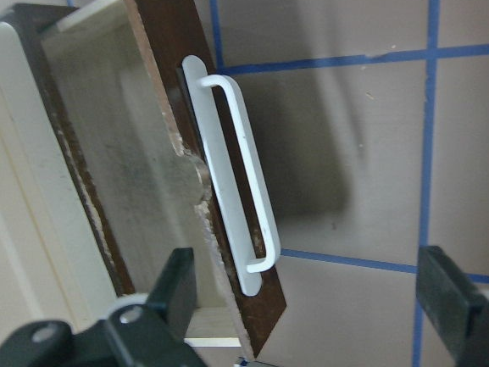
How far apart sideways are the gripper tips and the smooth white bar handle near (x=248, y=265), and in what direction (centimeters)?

Left by 3.8 centimeters

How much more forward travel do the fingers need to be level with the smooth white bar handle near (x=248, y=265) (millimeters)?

148 millimeters

